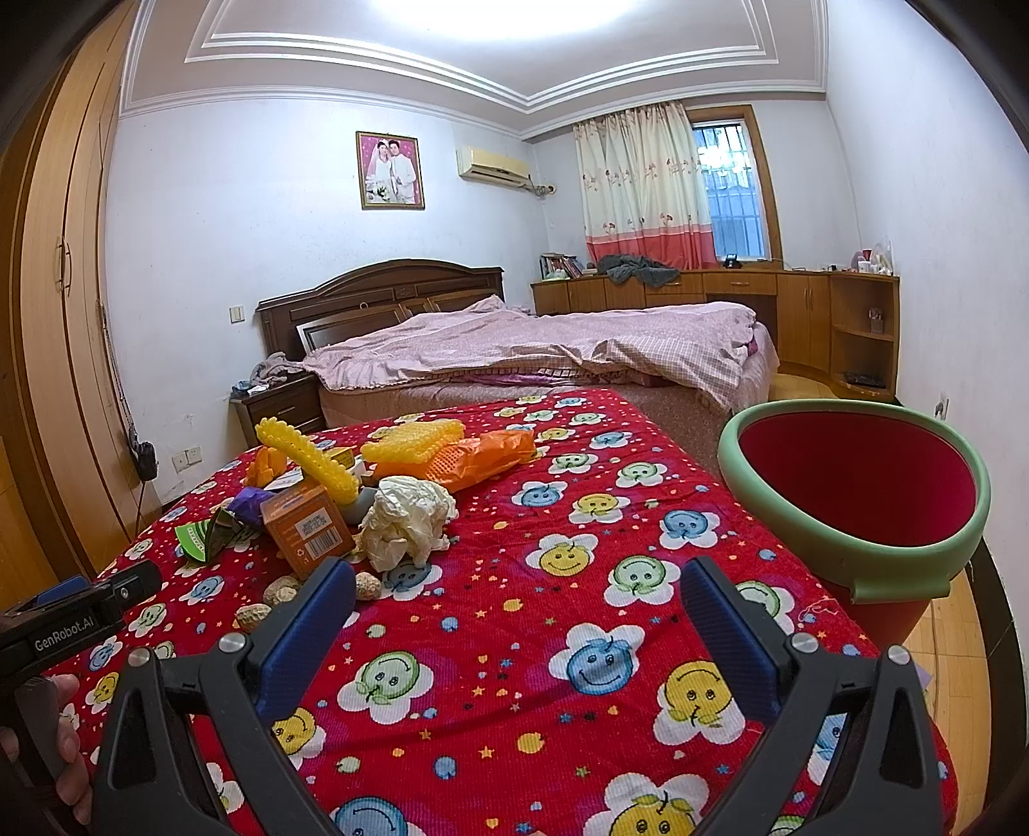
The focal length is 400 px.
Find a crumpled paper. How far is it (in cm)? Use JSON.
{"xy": [409, 518], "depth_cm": 20.9}
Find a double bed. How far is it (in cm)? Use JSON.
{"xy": [534, 348], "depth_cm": 112.8}
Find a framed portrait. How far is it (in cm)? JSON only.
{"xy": [391, 171], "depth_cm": 227.2}
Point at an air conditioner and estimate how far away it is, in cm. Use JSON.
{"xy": [492, 168], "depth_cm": 285.8}
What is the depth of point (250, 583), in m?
0.20
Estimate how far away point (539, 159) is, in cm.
339.1
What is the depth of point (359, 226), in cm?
220.5
